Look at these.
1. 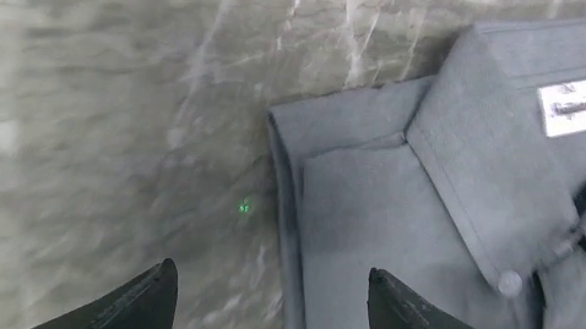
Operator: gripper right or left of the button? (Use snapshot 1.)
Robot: left
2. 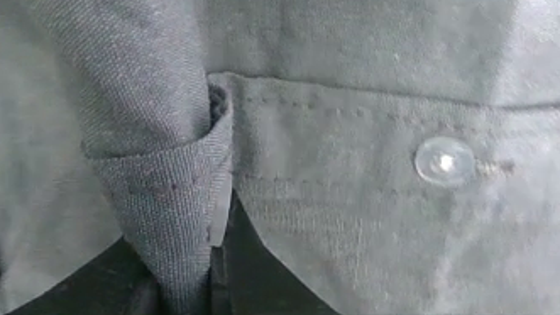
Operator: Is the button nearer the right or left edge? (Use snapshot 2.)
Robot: right
